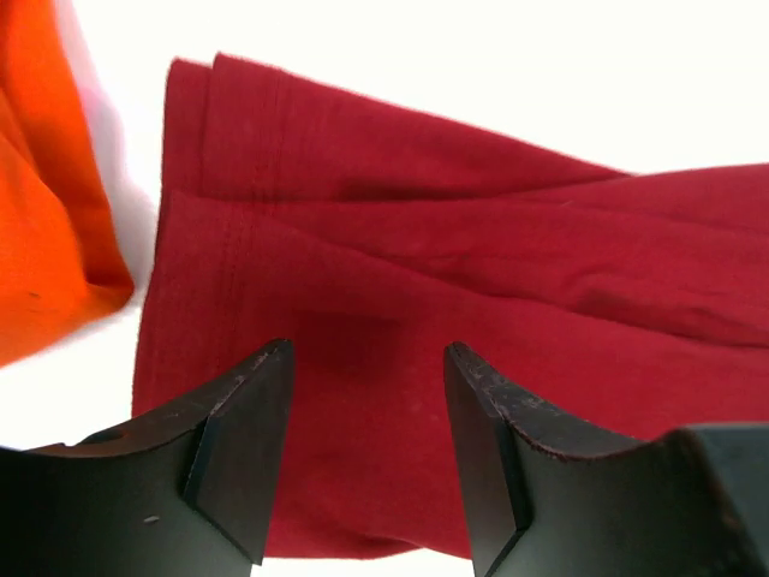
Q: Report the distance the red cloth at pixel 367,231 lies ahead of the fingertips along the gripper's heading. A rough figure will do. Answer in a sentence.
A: Ignoring sideways offset, the red cloth at pixel 367,231 is ahead of the fingertips along the gripper's axis by 4 centimeters.
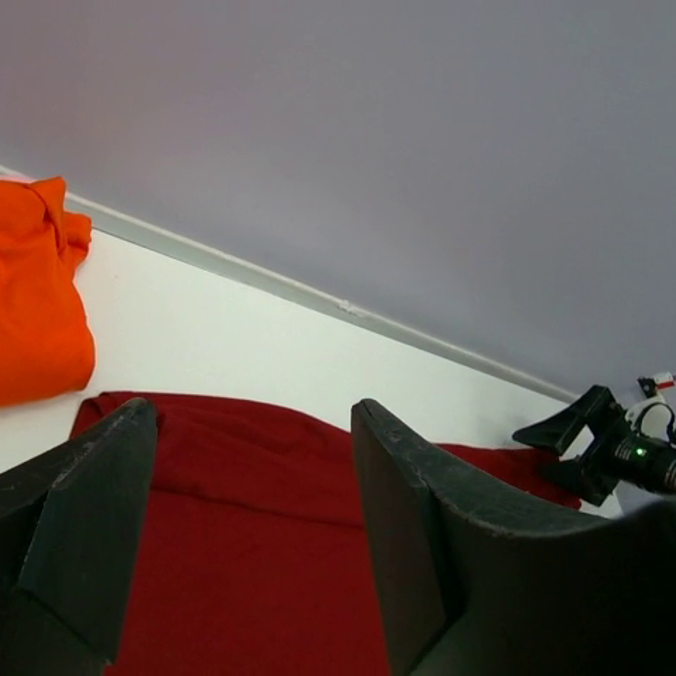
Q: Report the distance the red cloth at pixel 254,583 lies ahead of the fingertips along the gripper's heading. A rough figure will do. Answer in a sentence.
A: Ignoring sideways offset, the red cloth at pixel 254,583 is ahead of the fingertips along the gripper's axis by 5 centimeters.
